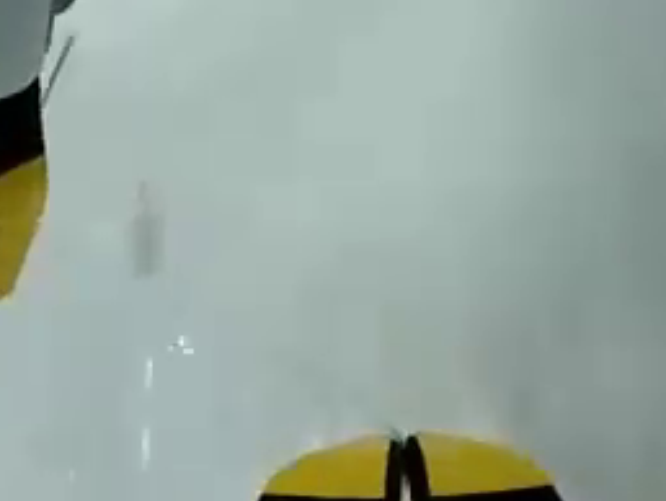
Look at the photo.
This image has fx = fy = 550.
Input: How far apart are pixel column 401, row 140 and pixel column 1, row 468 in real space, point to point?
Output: ~0.371 m
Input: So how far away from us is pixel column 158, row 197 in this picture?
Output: Depth: 0.303 m.
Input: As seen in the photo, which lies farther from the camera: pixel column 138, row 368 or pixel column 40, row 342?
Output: Pixel column 40, row 342.
